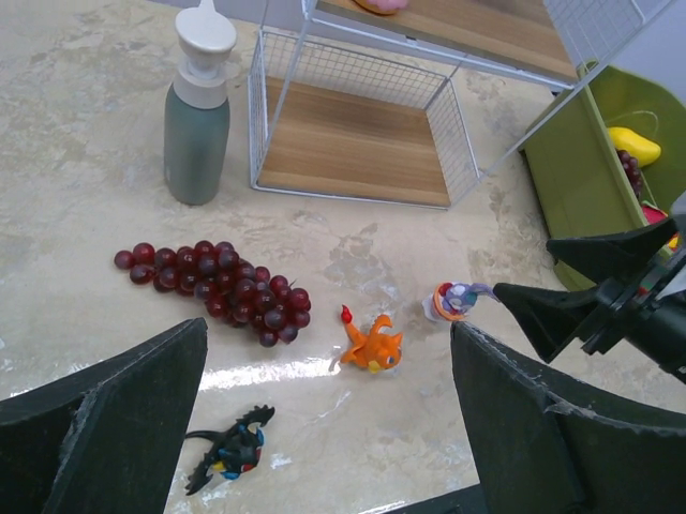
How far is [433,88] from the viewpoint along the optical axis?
740mm

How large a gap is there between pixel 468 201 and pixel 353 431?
1.313 ft

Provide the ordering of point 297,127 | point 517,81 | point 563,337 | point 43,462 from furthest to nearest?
point 517,81 > point 297,127 > point 563,337 > point 43,462

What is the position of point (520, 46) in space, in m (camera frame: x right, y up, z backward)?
(0.172, 0.215, -0.416)

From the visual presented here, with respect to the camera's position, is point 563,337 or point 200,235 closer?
point 563,337

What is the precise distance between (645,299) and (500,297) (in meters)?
0.12

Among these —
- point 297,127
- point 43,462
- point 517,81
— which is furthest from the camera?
point 517,81

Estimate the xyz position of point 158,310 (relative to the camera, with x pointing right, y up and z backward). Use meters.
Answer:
(-0.195, -0.051, -0.423)

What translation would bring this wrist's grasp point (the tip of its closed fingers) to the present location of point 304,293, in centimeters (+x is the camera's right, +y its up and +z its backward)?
(-3.8, -1.0, -27.9)

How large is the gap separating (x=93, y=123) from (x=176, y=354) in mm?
478

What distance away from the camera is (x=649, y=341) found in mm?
303

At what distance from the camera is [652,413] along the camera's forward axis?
6.9cm

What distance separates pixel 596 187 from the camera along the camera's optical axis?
1.942ft

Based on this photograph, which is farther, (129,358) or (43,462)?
(129,358)

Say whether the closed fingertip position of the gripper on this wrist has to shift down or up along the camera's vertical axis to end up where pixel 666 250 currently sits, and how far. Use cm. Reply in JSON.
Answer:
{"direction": "up", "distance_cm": 3.3}

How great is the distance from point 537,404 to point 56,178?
1.683 ft

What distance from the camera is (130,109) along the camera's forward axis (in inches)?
19.98

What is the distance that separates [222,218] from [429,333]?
0.29 m

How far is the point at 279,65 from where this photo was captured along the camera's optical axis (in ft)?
2.05

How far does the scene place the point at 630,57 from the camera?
82.0 centimetres

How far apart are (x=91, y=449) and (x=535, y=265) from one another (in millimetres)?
679

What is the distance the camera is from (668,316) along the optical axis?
293mm

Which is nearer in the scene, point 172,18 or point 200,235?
point 200,235

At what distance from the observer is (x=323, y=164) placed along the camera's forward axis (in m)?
0.57

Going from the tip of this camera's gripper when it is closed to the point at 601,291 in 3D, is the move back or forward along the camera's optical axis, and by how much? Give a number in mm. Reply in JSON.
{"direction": "forward", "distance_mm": 133}

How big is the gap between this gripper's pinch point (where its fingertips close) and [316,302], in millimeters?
347

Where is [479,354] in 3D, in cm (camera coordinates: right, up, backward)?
(3.6, -2.7, -11.7)
